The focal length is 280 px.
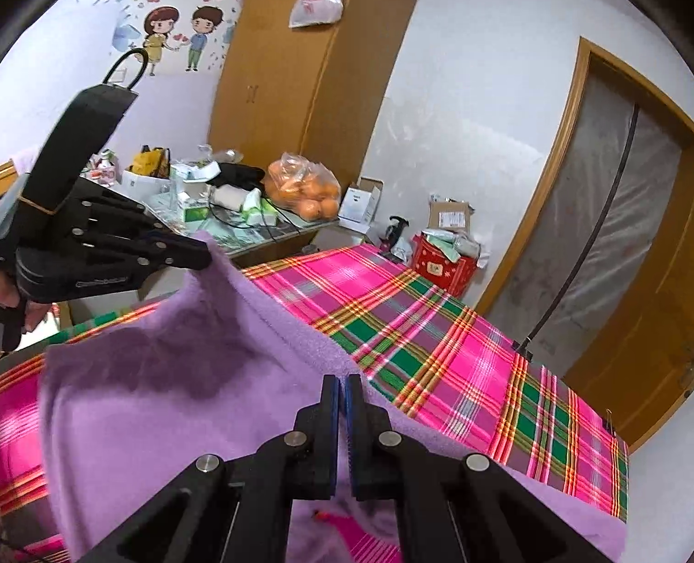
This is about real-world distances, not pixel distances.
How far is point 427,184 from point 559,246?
0.87 meters

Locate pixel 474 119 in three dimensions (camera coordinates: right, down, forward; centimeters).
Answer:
(64.7, -84.6, 116.5)

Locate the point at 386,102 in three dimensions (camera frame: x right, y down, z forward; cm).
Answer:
(22.7, -104.6, 139.3)

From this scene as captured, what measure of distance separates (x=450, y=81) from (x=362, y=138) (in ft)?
2.00

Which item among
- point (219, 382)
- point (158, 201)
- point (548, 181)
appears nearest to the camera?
point (219, 382)

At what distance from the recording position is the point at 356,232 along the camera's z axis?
1.48 metres

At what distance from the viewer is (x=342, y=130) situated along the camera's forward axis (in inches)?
50.45

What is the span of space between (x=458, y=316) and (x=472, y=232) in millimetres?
1052

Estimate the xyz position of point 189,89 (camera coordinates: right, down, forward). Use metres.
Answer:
(-0.892, -1.151, 1.169)

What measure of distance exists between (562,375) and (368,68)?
7.249ft

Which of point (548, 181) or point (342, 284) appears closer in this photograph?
point (342, 284)

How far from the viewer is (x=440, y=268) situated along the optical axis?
125.3 centimetres

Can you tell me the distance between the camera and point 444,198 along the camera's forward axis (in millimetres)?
1398

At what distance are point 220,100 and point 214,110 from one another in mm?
86

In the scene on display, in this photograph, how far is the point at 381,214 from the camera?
64.53 inches

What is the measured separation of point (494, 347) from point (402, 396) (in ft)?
0.76

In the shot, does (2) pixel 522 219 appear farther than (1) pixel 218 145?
No

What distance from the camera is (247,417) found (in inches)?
7.74

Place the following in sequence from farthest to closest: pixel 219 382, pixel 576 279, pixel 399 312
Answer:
pixel 576 279, pixel 399 312, pixel 219 382

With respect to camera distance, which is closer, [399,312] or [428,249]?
[399,312]

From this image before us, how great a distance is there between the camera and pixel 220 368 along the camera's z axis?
22.3cm

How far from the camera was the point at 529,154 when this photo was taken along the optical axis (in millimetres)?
1067

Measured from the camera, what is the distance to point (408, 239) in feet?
5.03
